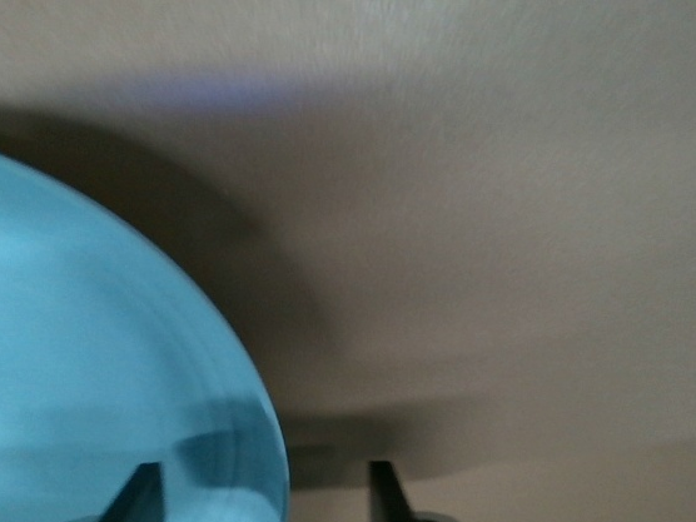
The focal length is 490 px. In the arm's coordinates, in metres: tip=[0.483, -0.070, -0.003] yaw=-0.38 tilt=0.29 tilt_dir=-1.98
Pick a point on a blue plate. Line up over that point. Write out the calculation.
Blue plate: pixel (63, 359)
Spot straight below the gripper: (266, 478)
Offset right in the image ≈ -0.060 m
Offset up in the image ≈ 0.046 m
Image right, in the arm's axes = (cos(yaw), sin(yaw)) = (cos(-0.38), sin(-0.38)) = (0.929, -0.371)
Image up, in the arm's axes = (-sin(yaw), cos(yaw)) = (0.371, 0.929)
Move = offset right × image right + offset up × image up = -0.060 × (0.929, -0.371) + 0.046 × (0.371, 0.929) = (-0.039, 0.065) m
Target = tip + move = (0.483, -0.070) + (-0.039, 0.065) = (0.444, -0.005) m
Distance to move = √((-0.039)² + 0.065²) = 0.076 m
Lined up to begin with (within 0.02 m)? 0.076 ≥ 0.02, so no
